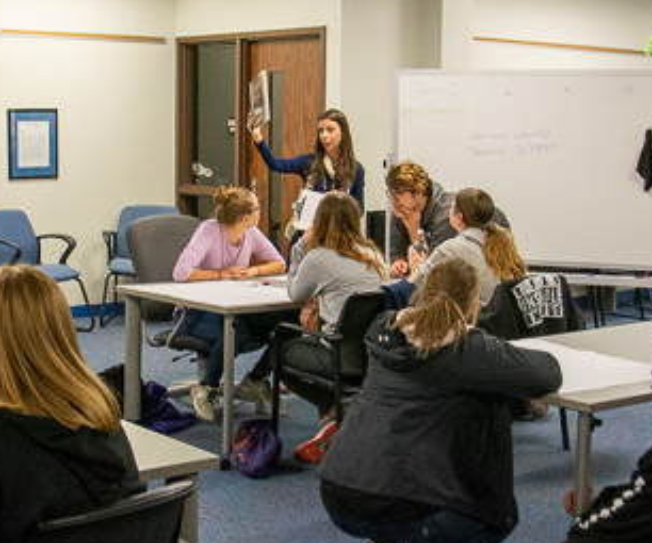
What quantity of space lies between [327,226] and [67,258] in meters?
4.11

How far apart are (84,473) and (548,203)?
5689 mm

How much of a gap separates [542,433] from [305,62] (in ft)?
11.7

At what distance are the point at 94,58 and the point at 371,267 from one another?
15.2 ft

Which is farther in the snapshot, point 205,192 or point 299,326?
point 205,192

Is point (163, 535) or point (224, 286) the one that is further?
point (224, 286)

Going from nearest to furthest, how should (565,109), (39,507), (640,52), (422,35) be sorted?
(39,507) → (565,109) → (422,35) → (640,52)

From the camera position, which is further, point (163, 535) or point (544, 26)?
point (544, 26)

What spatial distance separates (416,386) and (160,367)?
407 centimetres

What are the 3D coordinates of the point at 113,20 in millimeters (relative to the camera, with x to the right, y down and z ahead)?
(-1600, -1900, 9040)

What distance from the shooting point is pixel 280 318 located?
222 inches

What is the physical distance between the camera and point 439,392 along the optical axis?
132 inches

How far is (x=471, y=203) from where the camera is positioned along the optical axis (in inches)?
194

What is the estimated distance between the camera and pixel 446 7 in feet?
28.1

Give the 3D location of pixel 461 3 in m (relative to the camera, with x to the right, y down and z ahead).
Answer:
(0.96, -1.91, 8.70)

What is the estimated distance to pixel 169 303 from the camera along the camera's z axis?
5542mm

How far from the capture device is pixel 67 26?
8775 mm

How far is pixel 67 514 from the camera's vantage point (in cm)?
215

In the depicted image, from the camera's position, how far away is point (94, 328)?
8.74m

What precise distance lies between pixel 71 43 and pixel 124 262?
169 cm

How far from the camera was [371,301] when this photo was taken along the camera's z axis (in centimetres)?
487

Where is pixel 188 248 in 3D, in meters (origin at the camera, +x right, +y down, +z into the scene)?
(-0.68, -0.11, 5.92)

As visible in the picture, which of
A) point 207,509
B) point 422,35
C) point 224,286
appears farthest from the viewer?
point 422,35
